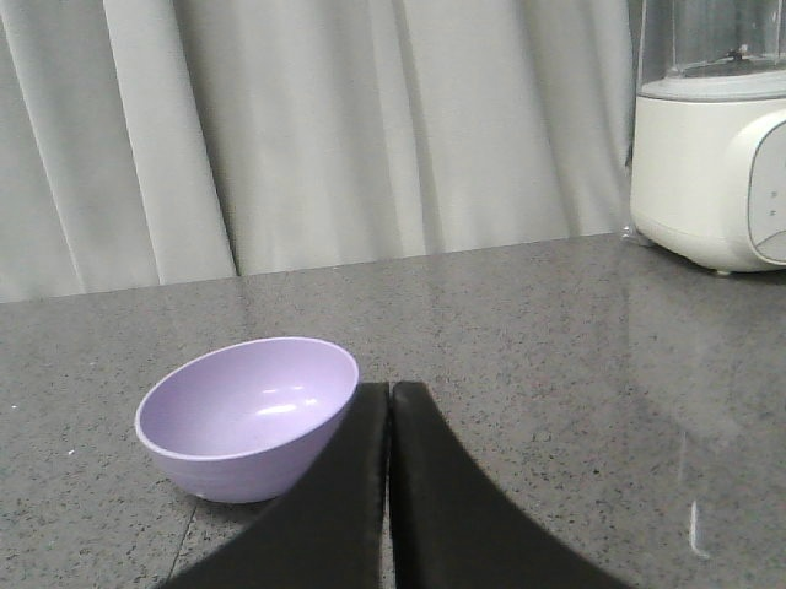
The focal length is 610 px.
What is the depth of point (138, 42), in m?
0.655
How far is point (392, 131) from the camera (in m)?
0.720
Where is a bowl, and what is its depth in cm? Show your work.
Location: (236, 423)
Opposite edges: (176, 484), (313, 338)
Size in pixels = √((313 - 176)² + (484 - 338)²) = 200 px
Physical size ≈ 12.9 cm
Depth = focal length · physical size / size in pixels = 610 · 12.9 / 200 = 39.3 cm
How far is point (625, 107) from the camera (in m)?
0.702
